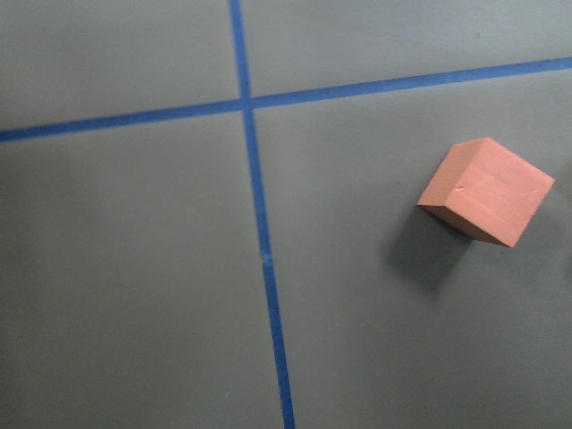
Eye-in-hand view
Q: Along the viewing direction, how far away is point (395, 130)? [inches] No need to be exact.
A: 14 in
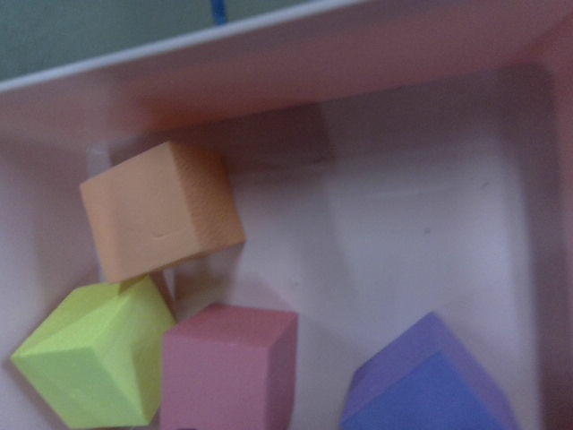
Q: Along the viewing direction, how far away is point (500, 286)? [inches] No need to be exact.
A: 9 in
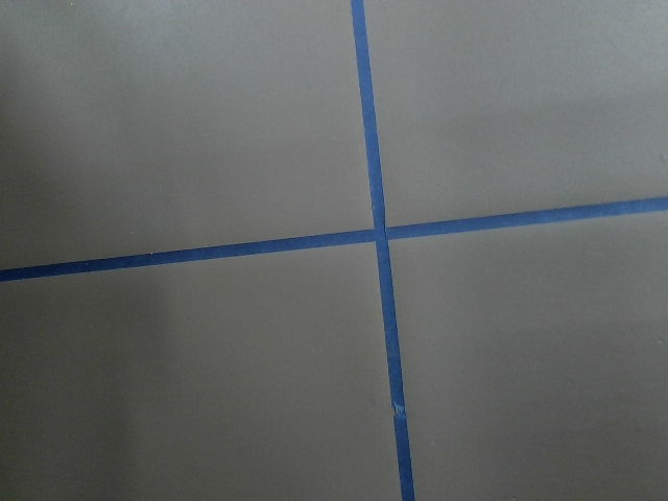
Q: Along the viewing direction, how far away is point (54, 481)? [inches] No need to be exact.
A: 16 in
